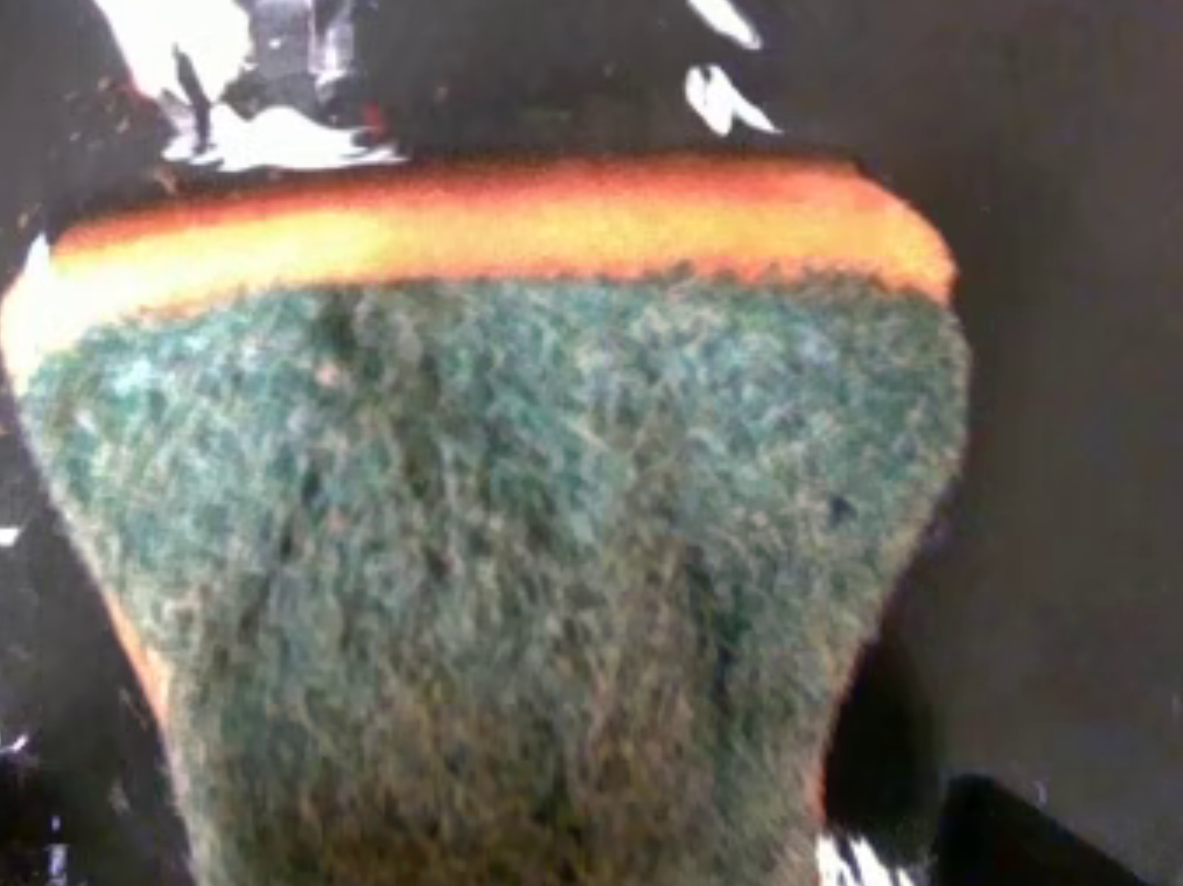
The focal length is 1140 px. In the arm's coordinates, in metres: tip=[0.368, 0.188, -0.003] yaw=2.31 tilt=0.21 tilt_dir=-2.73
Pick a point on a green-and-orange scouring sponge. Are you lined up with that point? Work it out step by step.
Green-and-orange scouring sponge: pixel (491, 474)
Where the gripper would land: (479, 844)
Offset right in the picture ≈ -0.001 m
Offset up in the picture ≈ 0.036 m
Picture right, in the arm's axes = (cos(yaw), sin(yaw)) = (cos(2.31), sin(2.31)) = (-0.674, 0.739)
Picture up, in the arm's axes = (-sin(yaw), cos(yaw)) = (-0.739, -0.674)
Move = offset right * picture right + offset up * picture up = -0.001 * (-0.674, 0.739) + 0.036 * (-0.739, -0.674) = (-0.026, -0.025) m
New position = tip + move = (0.368, 0.188) + (-0.026, -0.025) = (0.342, 0.163) m
Length of the move = sqrt((-0.026)^2 + (-0.025)^2) = 0.036 m
Lined up (within 0.02 m)? 0.036 >= 0.02, so no
